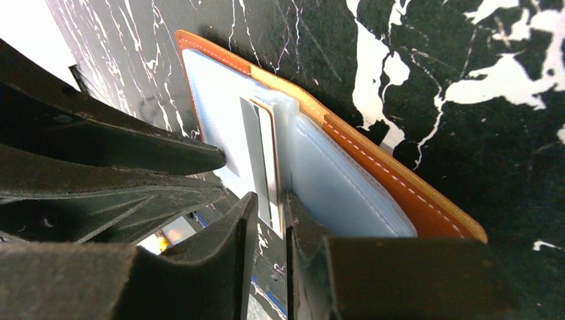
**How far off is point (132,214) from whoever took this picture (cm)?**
Looks like 14.8 cm.

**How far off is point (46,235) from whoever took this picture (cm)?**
Looks like 12.5 cm.

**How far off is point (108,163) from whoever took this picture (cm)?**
Looks like 15.1 cm.

